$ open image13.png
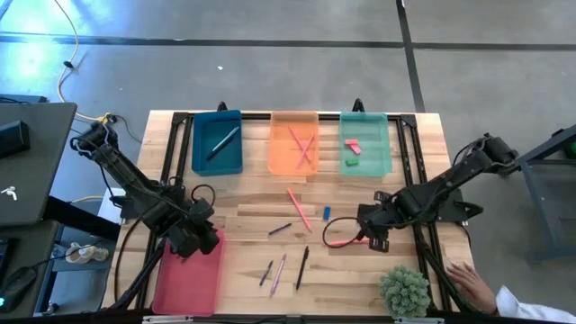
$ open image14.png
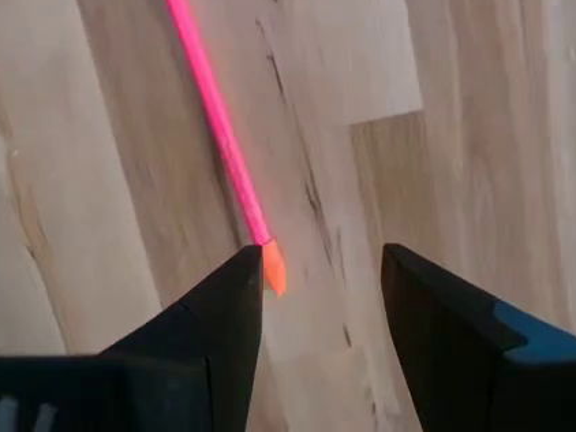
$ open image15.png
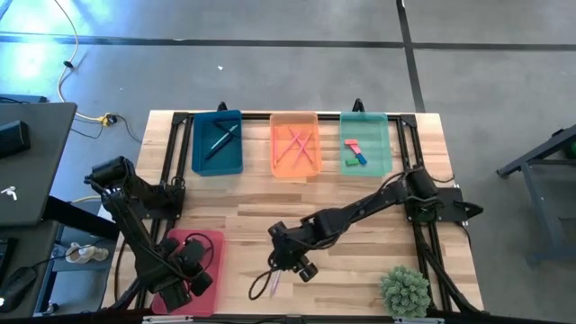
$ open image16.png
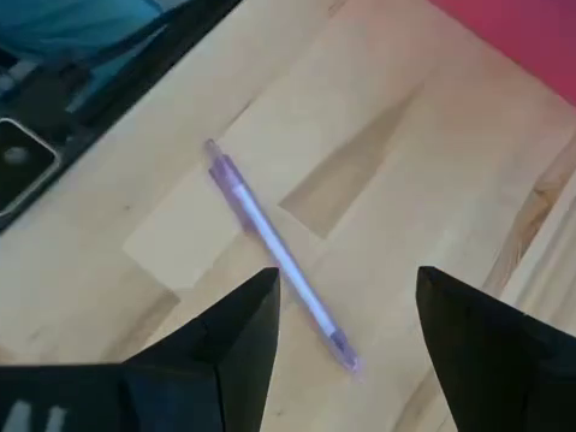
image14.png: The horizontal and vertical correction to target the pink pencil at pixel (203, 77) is 4 centimeters left and 3 centimeters up.
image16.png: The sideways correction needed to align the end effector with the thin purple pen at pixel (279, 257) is 3 centimeters left.
